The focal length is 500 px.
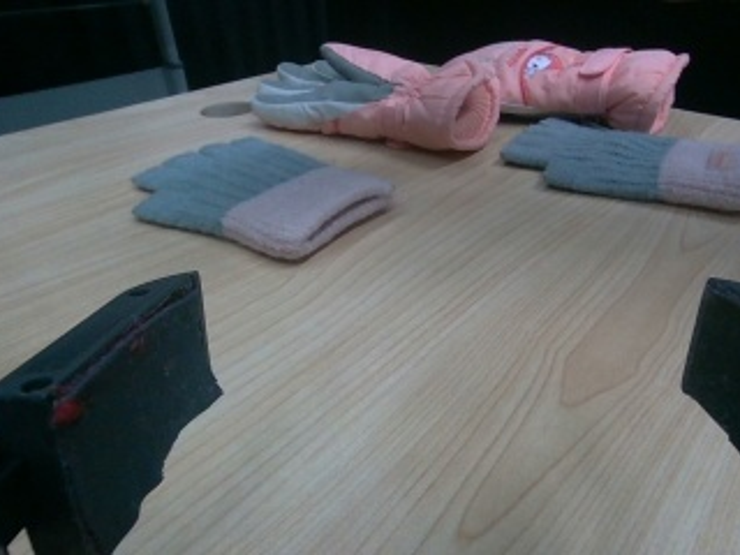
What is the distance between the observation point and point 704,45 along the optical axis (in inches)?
20.03

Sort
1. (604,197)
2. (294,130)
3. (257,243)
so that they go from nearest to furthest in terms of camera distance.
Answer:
(257,243) < (604,197) < (294,130)

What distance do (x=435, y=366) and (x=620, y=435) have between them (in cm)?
6.4

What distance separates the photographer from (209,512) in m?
0.140

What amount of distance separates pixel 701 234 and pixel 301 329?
0.208 metres

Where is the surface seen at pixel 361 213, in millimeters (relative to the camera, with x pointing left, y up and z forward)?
(4, 34, 268)

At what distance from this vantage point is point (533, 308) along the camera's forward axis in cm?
20.6

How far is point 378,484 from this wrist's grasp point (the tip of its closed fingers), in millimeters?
62

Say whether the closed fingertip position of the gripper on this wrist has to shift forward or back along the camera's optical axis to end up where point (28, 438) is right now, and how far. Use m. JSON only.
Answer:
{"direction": "back", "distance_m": 0.053}

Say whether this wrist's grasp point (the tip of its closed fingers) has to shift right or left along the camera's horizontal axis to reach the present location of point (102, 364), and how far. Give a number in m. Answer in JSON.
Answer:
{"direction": "left", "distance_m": 0.051}

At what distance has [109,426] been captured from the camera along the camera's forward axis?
0.068 meters

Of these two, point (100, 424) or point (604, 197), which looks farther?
point (604, 197)

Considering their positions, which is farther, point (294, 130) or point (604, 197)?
point (294, 130)

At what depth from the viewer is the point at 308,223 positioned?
244 millimetres

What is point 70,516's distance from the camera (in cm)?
6.2

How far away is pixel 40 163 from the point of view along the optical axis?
1.217 ft

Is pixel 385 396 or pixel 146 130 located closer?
pixel 385 396

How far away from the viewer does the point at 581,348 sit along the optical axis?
0.186 m

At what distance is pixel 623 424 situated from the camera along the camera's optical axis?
0.511 ft

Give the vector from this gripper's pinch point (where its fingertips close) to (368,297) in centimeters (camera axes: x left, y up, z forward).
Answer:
(1.7, -0.1, 10.6)

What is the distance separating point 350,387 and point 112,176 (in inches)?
10.07

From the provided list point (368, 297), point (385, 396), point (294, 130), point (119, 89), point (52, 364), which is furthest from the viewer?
point (119, 89)

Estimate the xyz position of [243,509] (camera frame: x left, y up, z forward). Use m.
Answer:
(0.034, -0.064, 0.140)

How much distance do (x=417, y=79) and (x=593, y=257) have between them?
0.690 ft

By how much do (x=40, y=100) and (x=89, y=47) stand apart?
20.7cm

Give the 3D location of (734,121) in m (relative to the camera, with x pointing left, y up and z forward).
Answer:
(-0.296, 0.127, 0.388)

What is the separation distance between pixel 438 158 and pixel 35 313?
247mm
